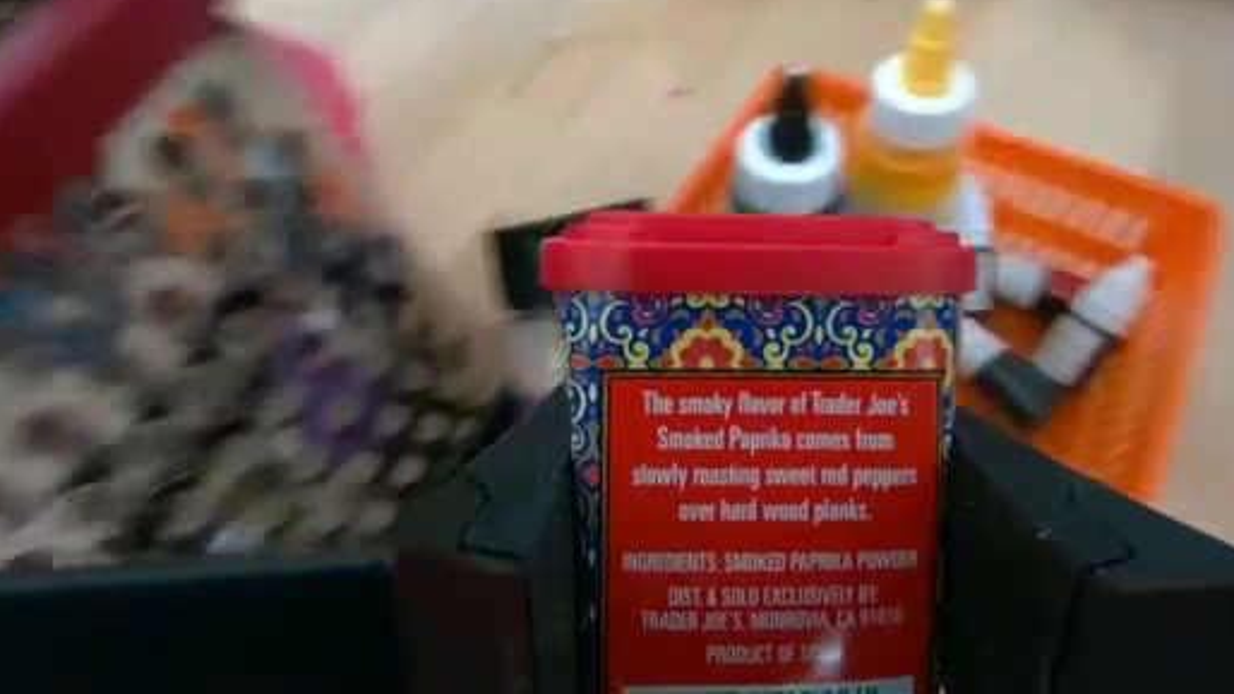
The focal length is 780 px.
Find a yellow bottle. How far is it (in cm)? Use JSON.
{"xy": [903, 166], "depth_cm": 22.3}
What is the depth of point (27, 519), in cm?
11.9
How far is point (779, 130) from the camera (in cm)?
20.0
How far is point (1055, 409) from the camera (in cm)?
24.6
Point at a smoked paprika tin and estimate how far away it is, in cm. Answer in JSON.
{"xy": [759, 325], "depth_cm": 7.4}
